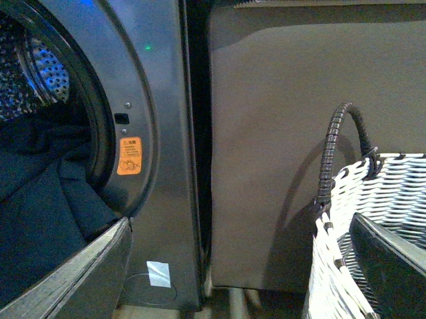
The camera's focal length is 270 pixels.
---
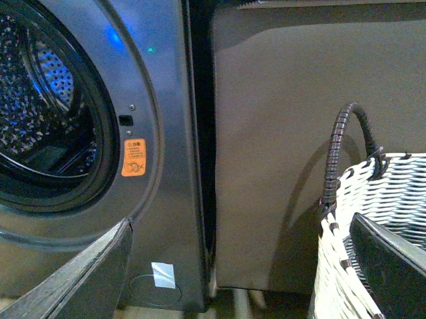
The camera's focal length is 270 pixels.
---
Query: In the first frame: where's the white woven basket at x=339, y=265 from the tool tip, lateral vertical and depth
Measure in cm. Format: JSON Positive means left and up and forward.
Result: {"left_cm": -8.2, "up_cm": -8.8, "forward_cm": 5.1}
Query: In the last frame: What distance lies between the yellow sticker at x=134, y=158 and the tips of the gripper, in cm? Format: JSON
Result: {"value_cm": 31.0}
